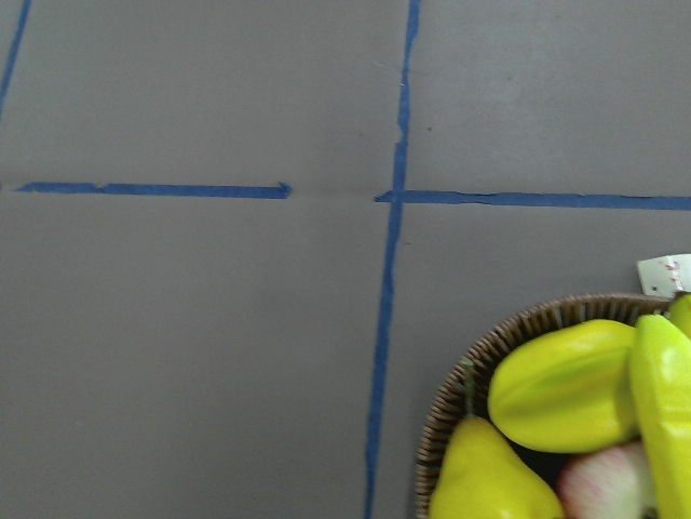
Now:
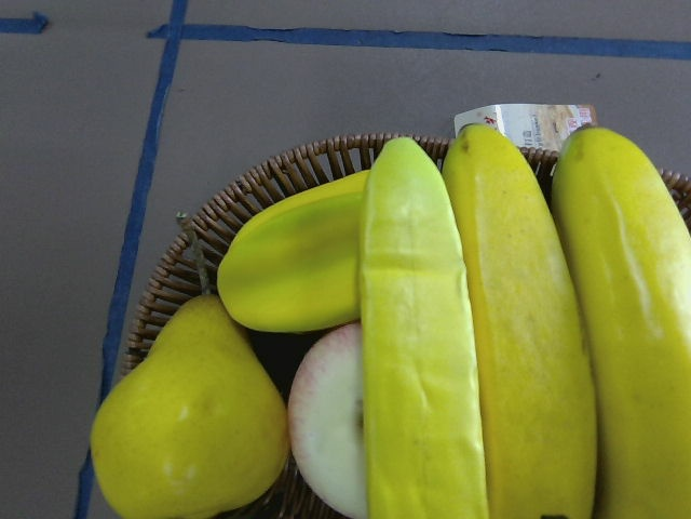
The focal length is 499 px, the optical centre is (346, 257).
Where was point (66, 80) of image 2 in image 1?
[312, 236]
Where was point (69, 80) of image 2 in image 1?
[315, 236]
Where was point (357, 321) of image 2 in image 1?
[622, 446]
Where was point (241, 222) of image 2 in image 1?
[493, 360]
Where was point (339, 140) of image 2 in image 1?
[574, 298]
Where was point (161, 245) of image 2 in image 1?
[405, 369]
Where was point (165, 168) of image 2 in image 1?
[402, 306]
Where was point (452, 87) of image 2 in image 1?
[632, 239]
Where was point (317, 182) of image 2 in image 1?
[551, 327]
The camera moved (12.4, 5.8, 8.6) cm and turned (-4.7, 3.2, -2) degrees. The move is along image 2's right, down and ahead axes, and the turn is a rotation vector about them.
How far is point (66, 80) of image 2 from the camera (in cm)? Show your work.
In image 1: (312, 236)
Lens distortion: small
With the camera's turn undone = (312, 236) rotated by (4.7, -3.2, 2) degrees = (285, 193)
Disparity in x = 285 − 66 = 219 px
Pixels from centre = 285 − 346 = -61 px
Depth = (focal length × move right − pixels from centre × move ahead) ÷ disparity = (499 × 12.4 − (-61) × 8.6) ÷ 219 = (6187.6 − (-524.6)) ÷ 219 = 6712.2 ÷ 219 = 30.6 cm
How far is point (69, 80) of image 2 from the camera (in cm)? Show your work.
In image 1: (315, 236)
Lens distortion: small
With the camera's turn undone = (315, 236) rotated by (4.7, -3.2, 2) degrees = (288, 193)
Disparity in x = 288 − 69 = 219 px
Pixels from centre = 288 − 346 = -58 px
Depth = (focal length × move right − pixels from centre × move ahead) ÷ disparity = (499 × 12.4 − (-58) × 8.6) ÷ 219 = (6187.6 − (-498.8)) ÷ 219 = 6686.4 ÷ 219 = 30.5 cm
